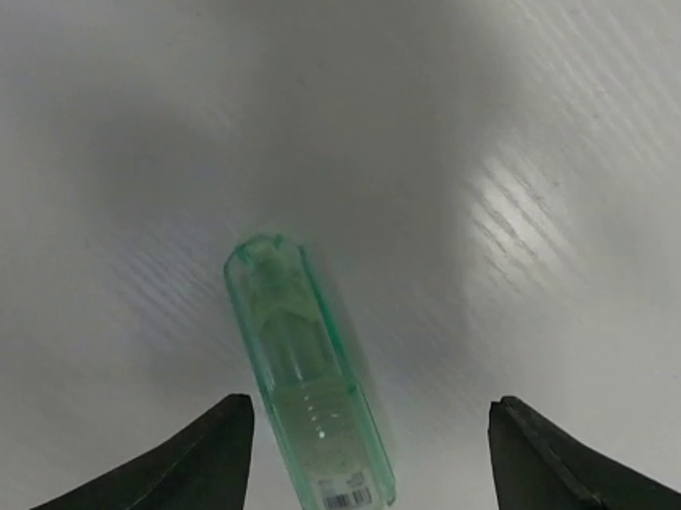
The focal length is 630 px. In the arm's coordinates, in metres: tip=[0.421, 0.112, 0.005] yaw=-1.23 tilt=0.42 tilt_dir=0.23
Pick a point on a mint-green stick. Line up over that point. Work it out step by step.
Mint-green stick: at (309, 379)
Spot straight below the gripper: (366, 364)
Error right in the picture ≈ -0.015 m
Error up in the picture ≈ 0.001 m
Picture right, in the arm's axes = (cos(yaw), sin(yaw)) = (cos(-1.23), sin(-1.23)) = (0.334, -0.942)
Picture up, in the arm's axes = (-sin(yaw), cos(yaw)) = (0.942, 0.334)
Move = error right × picture right + error up × picture up = -0.015 × (0.334, -0.942) + 0.001 × (0.942, 0.334) = (-0.004, 0.014) m
Goal = tip + move = (0.421, 0.112) + (-0.004, 0.014) = (0.417, 0.126) m
Length of the move = √((-0.004)² + 0.014²) = 0.015 m
Lined up to begin with (within 0.02 m)? 0.015 < 0.02, so yes
